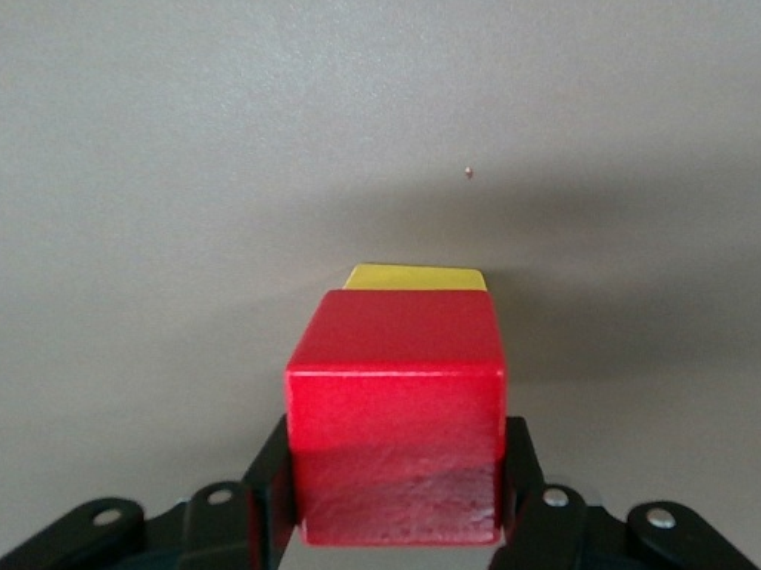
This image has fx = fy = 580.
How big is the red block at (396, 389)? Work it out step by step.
Physical span ~ 6.6 cm
Edges: (396, 290), (396, 544)
Span in pixels = 544 - 290 = 254 px
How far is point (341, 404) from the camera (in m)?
0.131
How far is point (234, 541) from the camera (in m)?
0.099
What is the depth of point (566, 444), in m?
0.240
